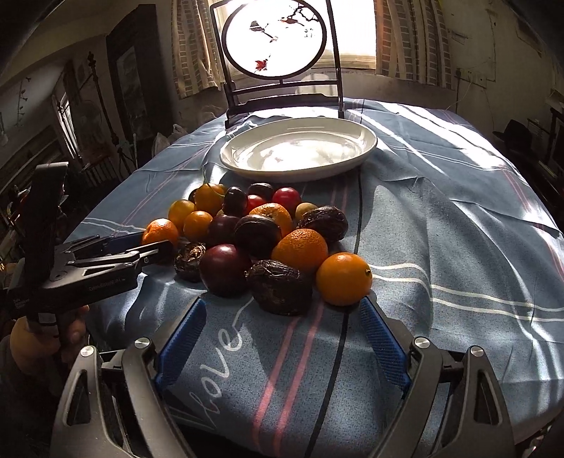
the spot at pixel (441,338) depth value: 10.8 centimetres
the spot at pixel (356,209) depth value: 22.9 centimetres
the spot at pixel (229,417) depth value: 9.7 centimetres
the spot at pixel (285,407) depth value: 9.6 centimetres
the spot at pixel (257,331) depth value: 13.4 centimetres
